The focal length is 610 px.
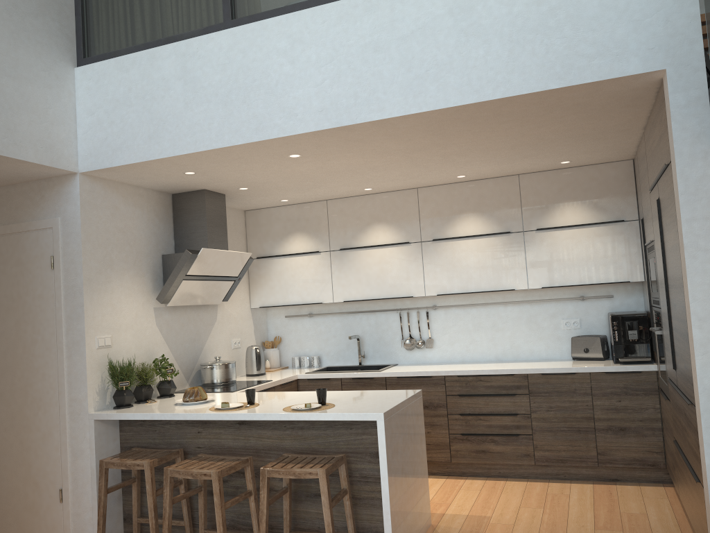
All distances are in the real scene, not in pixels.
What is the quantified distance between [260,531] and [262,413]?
0.61 m

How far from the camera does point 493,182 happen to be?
5.12m

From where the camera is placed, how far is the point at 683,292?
289cm

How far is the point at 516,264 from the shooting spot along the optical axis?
5.03 m

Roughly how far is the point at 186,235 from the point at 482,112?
2609 mm

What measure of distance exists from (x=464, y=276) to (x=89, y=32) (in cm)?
333

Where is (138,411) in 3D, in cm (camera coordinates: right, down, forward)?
(-136, 91, 386)

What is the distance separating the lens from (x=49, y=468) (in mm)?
4010

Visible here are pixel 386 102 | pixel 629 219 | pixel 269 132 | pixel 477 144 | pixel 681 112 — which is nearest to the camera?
pixel 681 112

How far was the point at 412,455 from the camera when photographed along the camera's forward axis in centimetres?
366

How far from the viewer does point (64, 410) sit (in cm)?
397

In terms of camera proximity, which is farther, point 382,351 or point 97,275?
point 382,351

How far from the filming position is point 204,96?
369 centimetres

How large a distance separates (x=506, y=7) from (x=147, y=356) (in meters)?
3.30

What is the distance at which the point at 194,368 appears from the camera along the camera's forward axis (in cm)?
499

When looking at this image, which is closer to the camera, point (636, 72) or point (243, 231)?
point (636, 72)

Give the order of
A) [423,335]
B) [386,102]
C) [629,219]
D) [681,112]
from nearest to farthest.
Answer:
[681,112]
[386,102]
[629,219]
[423,335]

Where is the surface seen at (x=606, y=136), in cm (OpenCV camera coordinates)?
(163, -84, 398)

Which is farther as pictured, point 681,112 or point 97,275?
point 97,275

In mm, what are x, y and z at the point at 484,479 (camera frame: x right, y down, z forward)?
(1006, 1658, 4782)

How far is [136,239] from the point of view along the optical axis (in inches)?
176

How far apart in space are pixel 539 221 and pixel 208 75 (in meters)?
2.82

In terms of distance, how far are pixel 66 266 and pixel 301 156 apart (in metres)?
1.70
